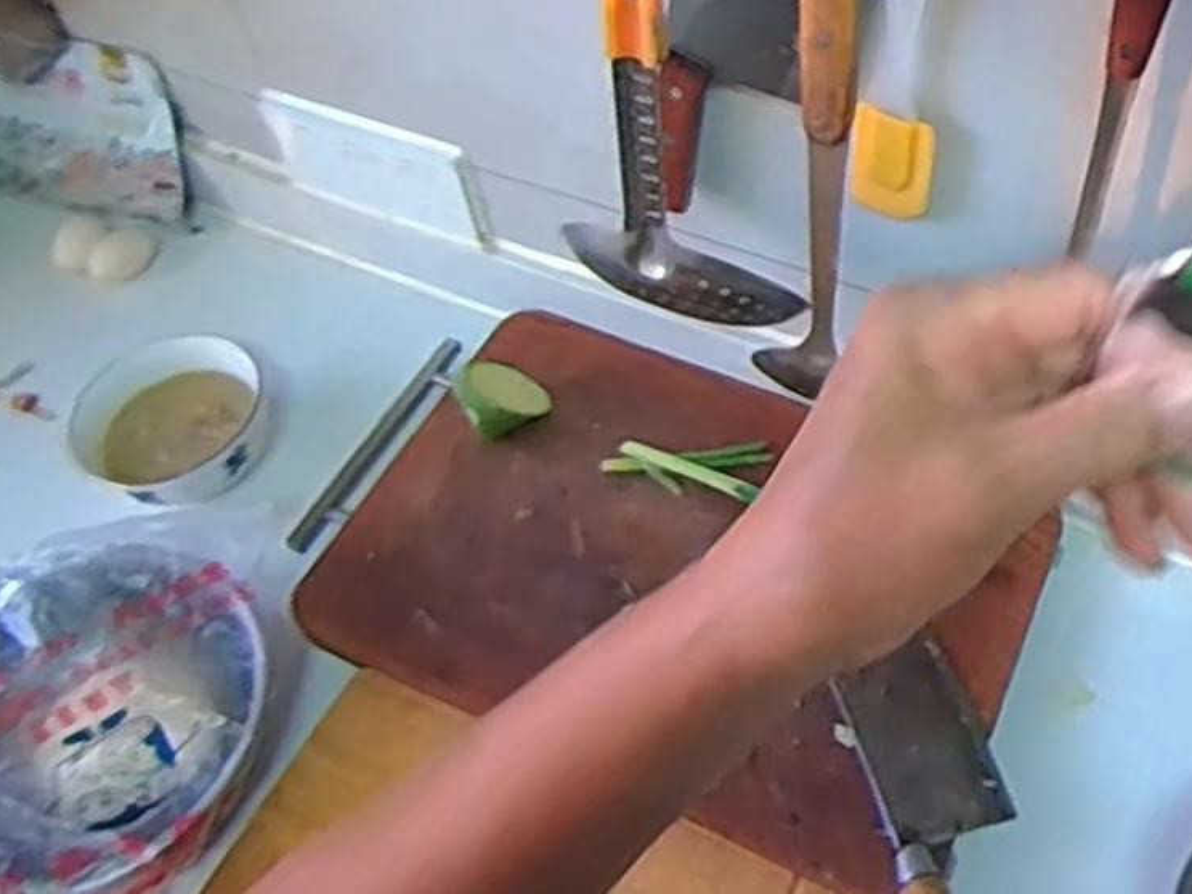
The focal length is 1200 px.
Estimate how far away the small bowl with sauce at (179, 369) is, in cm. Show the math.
Edges: (67, 422), (270, 422)
Physical size ≈ 14.6 cm
Size in pixels = 270 − 67 = 203 px
Distance = focal length × physical size ÷ size in pixels = 1200 × 14.6 ÷ 203 = 86.3 cm
